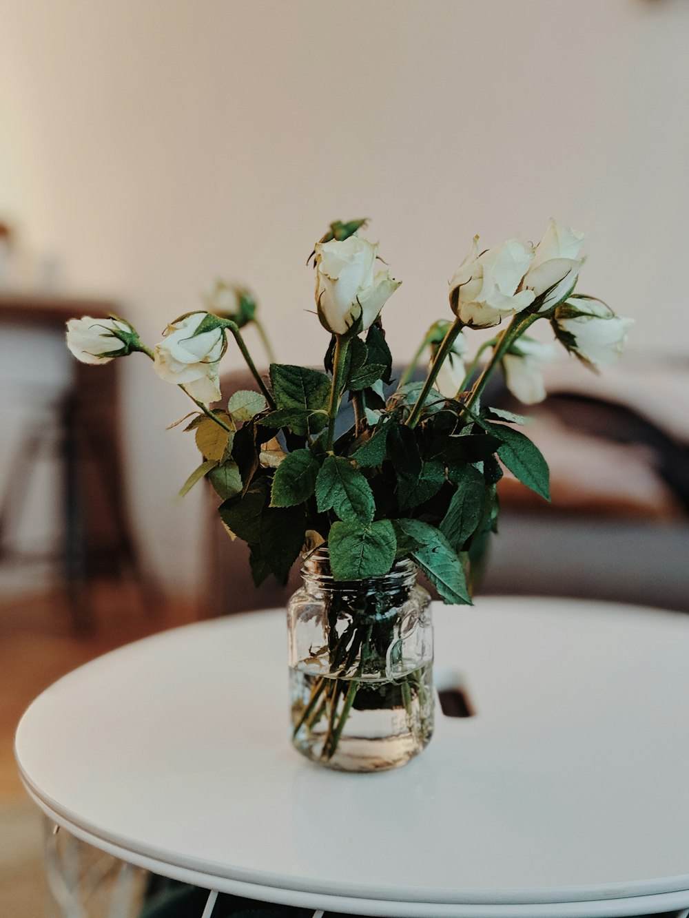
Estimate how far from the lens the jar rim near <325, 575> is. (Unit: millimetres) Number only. 772
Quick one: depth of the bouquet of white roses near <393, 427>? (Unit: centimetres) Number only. 72
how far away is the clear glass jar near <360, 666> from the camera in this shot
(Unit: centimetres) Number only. 77
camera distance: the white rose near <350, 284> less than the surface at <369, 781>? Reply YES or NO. YES
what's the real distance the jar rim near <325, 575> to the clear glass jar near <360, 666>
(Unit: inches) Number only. 2
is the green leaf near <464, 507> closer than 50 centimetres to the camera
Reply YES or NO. NO
